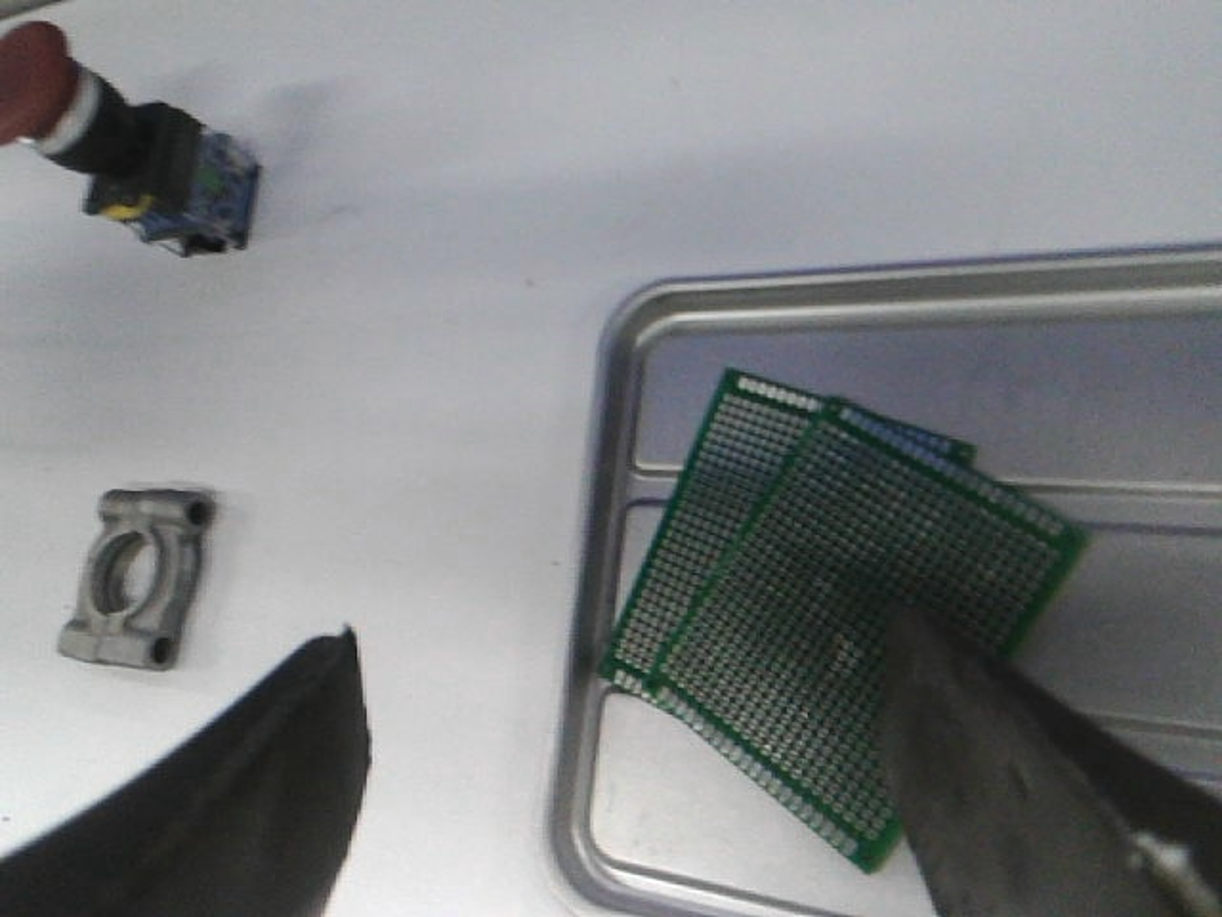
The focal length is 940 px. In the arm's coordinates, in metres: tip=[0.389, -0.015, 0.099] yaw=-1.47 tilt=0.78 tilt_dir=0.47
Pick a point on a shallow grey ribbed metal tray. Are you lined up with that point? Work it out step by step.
Shallow grey ribbed metal tray: at (1075, 363)
Going straight down, the gripper lands at: (784, 730)
Offset right in the image ≈ 0.070 m
Offset up in the image ≈ 0.072 m
Image right, in the arm's axes = (cos(yaw), sin(yaw)) = (cos(-1.47), sin(-1.47)) = (0.101, -0.995)
Image up, in the arm's axes = (-sin(yaw), cos(yaw)) = (0.995, 0.101)
Move = offset right × image right + offset up × image up = 0.070 × (0.101, -0.995) + 0.072 × (0.995, 0.101) = (0.079, -0.062) m
Goal = tip + move = (0.389, -0.015) + (0.079, -0.062) = (0.468, -0.077) m
Distance to move = √(0.079² + (-0.062)²) = 0.100 m
Lined up (within 0.02 m)? 0.100 ≥ 0.02, so no
